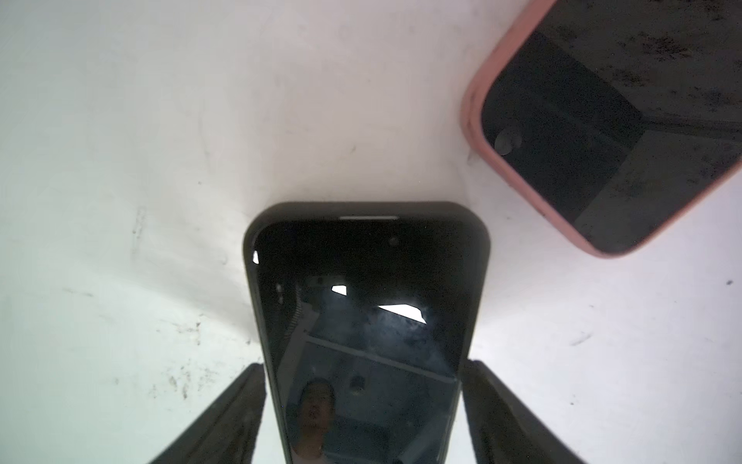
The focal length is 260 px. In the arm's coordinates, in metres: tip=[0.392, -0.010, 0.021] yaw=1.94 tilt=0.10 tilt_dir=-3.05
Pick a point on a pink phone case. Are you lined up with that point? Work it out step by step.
Pink phone case: at (524, 26)
Going straight down, the gripper lands at: (366, 366)
Offset right in the image ≈ 0.036 m
Offset up in the image ≈ 0.100 m
Image right, in the arm's axes = (cos(yaw), sin(yaw)) = (cos(1.94), sin(1.94)) = (-0.361, 0.933)
Image up, in the arm's axes = (-sin(yaw), cos(yaw)) = (-0.933, -0.361)
Move = offset right · image right + offset up · image up = 0.036 · (-0.361, 0.933) + 0.100 · (-0.933, -0.361) = (-0.106, -0.003) m
New position = tip + move = (0.392, -0.010) + (-0.106, -0.003) = (0.286, -0.013) m
Length of the move = √((-0.106)² + (-0.003)²) = 0.106 m
Lined up (within 0.02 m)? 0.106 ≥ 0.02, so no
